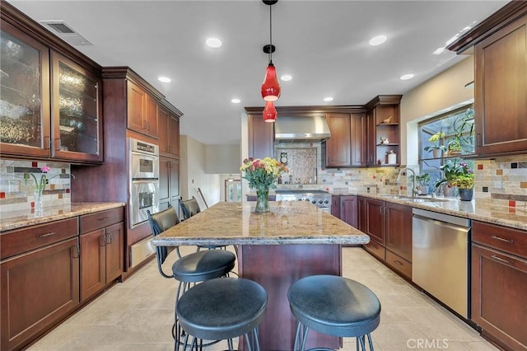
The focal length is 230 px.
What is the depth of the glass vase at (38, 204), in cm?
211.5
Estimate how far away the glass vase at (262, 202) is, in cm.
189.8
